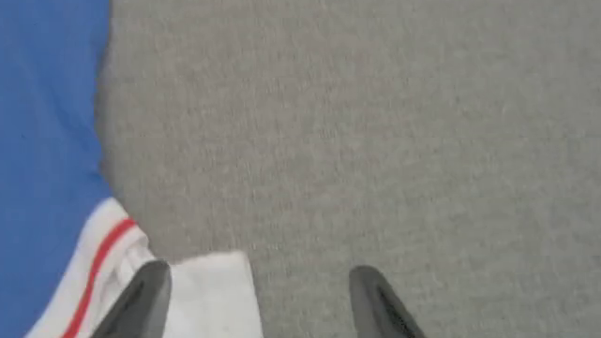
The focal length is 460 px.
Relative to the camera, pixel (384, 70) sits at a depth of 0.189 m.
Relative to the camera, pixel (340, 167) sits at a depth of 0.170 m.
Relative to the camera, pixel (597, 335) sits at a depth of 0.140 m.
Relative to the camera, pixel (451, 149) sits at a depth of 0.171 m.
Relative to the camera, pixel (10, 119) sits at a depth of 0.196 m.
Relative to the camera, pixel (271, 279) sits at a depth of 0.153 m.
